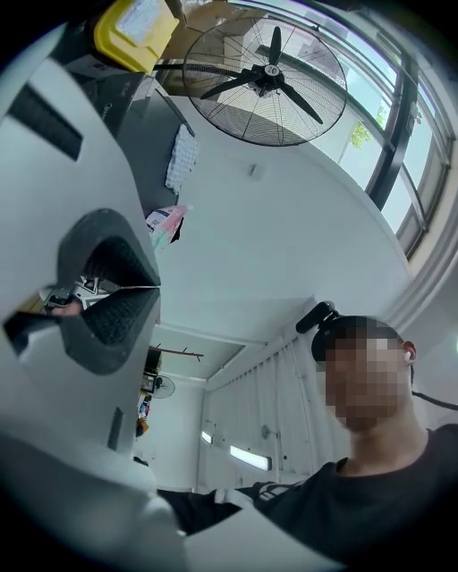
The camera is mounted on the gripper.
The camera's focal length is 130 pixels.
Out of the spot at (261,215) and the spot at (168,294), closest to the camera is the spot at (261,215).
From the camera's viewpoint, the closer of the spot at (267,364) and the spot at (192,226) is the spot at (192,226).
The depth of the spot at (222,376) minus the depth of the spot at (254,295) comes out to 6.7 ft.
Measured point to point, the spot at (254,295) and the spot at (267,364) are 6.1 ft apart.
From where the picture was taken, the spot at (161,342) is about 8.6 ft away.
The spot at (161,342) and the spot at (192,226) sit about 8.5 ft from each other.
